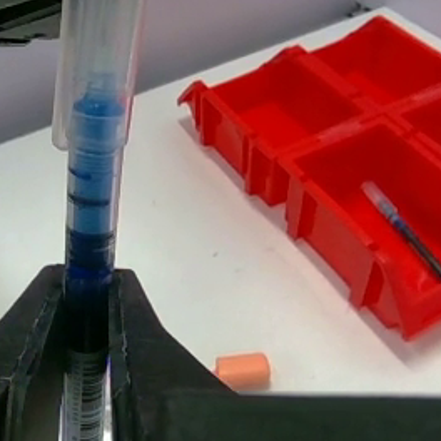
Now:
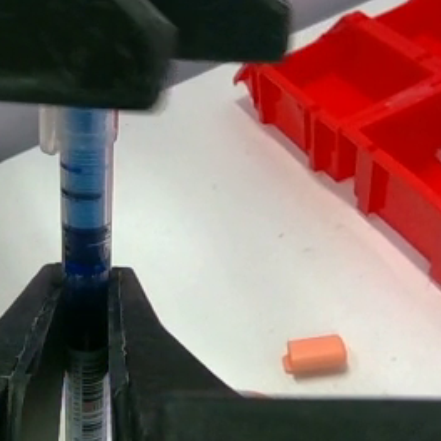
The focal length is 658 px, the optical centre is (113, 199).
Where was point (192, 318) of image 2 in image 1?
hidden
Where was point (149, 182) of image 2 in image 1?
hidden
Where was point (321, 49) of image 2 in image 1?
[261, 78]
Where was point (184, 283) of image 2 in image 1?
hidden
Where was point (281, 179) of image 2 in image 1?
[217, 201]
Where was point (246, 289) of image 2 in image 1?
[179, 305]
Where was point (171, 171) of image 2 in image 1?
hidden
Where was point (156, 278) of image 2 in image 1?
hidden
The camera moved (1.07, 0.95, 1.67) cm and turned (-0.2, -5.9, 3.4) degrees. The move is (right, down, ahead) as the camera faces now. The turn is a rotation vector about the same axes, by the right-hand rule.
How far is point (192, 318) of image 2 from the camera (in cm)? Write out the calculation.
In image 1: hidden, so can't triangulate
Estimated depth ≈ 53.8 cm
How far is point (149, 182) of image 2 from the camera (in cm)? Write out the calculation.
In image 1: hidden, so can't triangulate
Estimated depth ≈ 66.3 cm
